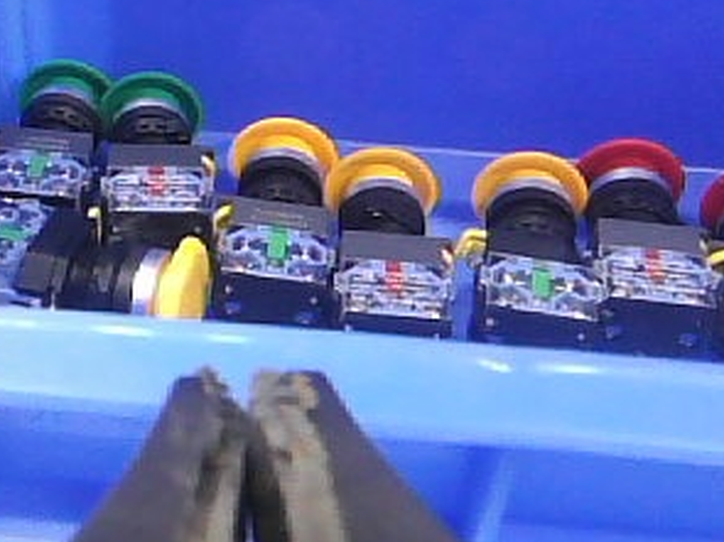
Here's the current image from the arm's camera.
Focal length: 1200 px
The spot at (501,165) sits 417 mm from the camera.
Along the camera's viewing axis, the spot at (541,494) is 152 mm out.
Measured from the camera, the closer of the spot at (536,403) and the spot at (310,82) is the spot at (536,403).
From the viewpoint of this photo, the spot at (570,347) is 373 mm away.
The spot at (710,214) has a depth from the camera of 432 mm.
